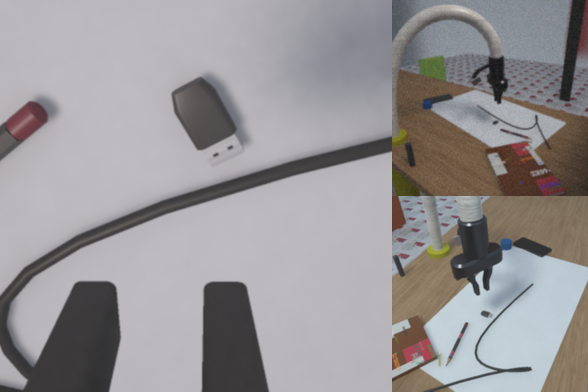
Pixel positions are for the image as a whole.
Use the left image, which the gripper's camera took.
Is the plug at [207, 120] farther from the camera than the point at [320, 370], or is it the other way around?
point at [320, 370]

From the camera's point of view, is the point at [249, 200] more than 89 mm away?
Yep

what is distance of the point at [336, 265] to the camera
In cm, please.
23.7

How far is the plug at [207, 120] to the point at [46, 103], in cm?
5.9

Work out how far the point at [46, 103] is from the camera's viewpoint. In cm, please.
19.7

